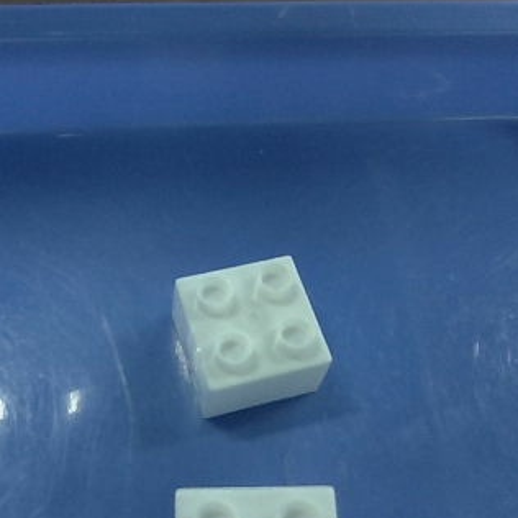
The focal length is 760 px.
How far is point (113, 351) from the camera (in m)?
0.205
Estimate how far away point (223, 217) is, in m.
0.229
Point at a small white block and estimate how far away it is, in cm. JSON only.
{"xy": [246, 322], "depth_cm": 19.0}
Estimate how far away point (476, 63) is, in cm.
24.0
